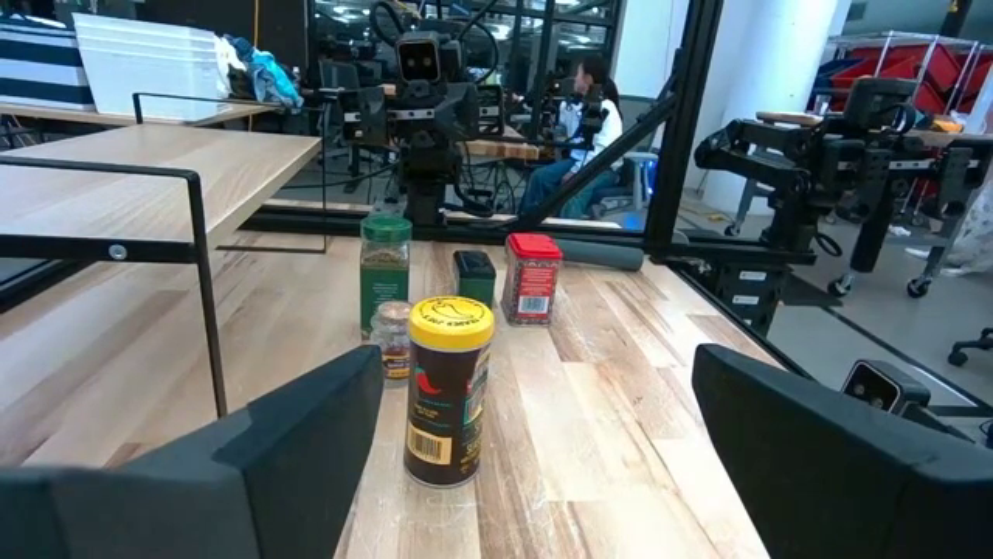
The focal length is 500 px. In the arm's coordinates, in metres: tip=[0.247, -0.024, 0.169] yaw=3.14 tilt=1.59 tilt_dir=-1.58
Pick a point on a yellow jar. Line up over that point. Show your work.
Yellow jar: pixel (450, 387)
Where the gripper would land: below the picture
Gap right in the picture ≈ -0.030 m
Gap up in the picture ≈ 0.152 m
Picture right, in the arm's axes = (cos(yaw), sin(yaw)) = (cos(3.14), sin(3.14)) = (-1.000, 0.002)
Picture up, in the arm's axes = (-sin(yaw), cos(yaw)) = (-0.002, -1.000)
Move = gap right × picture right + gap up × picture up = -0.030 × (-1.000, 0.002) + 0.152 × (-0.002, -1.000) = (0.030, -0.152) m
Target = tip + move = (0.247, -0.024) + (0.030, -0.152) = (0.277, -0.176) m
Length of the move = √(0.030² + (-0.152)²) = 0.155 m
Lined up before moving (within 0.02 m)? 0.155 ≥ 0.02, so no
